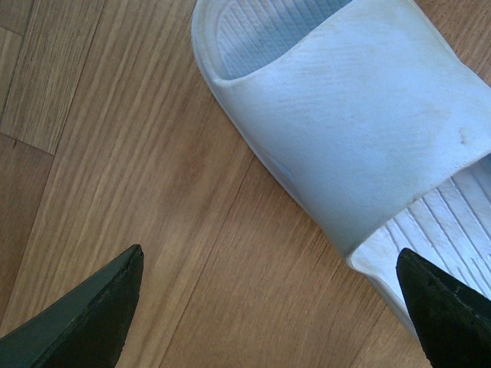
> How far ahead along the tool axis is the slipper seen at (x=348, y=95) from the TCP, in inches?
About 1.2 inches along the axis.
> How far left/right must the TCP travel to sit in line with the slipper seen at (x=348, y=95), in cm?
It's 2.8 centimeters right.
